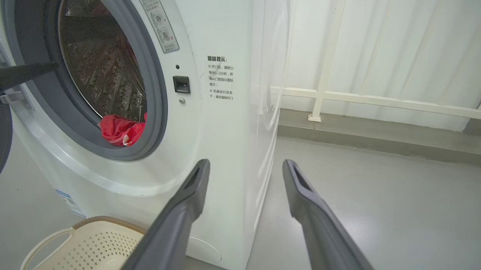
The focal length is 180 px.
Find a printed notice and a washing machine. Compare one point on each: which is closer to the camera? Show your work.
Printed notice: pixel (221, 80), depth ~ 21.0 cm
Washing machine: pixel (177, 60), depth ~ 23.3 cm
Comparison: 21.0 < 23.3
Answer: printed notice
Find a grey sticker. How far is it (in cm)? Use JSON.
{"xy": [166, 40], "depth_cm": 22.5}
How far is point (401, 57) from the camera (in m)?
0.931
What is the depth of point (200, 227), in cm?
38.9
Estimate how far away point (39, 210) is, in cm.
65.5
